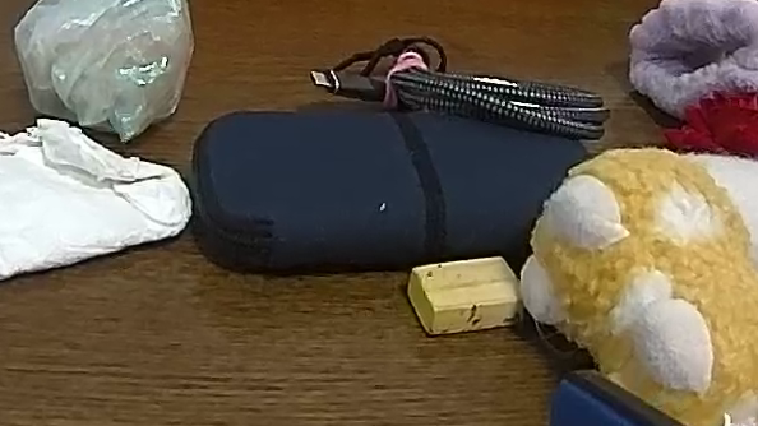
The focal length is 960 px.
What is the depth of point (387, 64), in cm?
41.4
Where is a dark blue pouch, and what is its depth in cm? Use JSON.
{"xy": [369, 190], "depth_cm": 29.7}
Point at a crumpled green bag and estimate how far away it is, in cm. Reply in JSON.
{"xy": [107, 56], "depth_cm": 33.5}
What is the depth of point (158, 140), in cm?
37.1
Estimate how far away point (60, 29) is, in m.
0.339
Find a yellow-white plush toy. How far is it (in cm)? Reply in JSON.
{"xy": [675, 279], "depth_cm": 22.6}
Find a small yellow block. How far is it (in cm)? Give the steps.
Position in the image: (465, 295)
Edge pixels: (410, 304), (518, 290)
Apparent span = sqrt((518 - 410)^2 + (304 - 290)^2) = 109 px
Real span ≈ 3.4 cm
Depth = focal length * real span / apparent span = 960 * 3.4 / 109 = 29.9 cm
